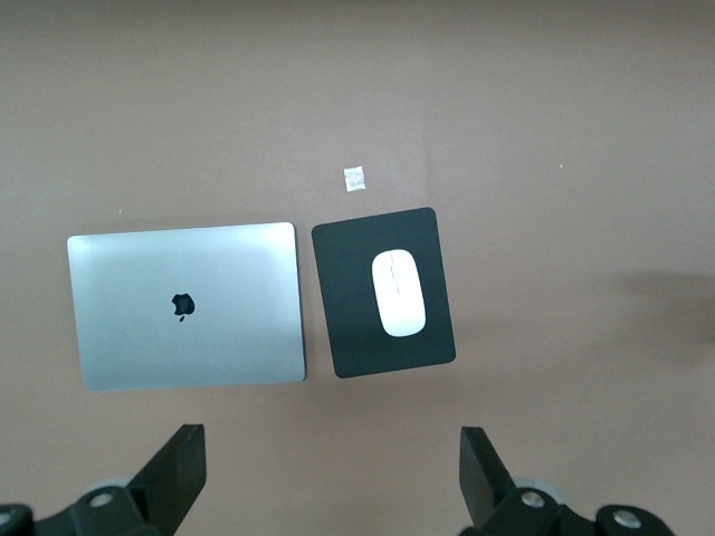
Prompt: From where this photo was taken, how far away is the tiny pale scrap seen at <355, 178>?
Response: 560 millimetres

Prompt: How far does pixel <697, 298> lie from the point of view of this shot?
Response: 560 millimetres

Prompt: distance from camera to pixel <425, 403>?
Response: 583 millimetres

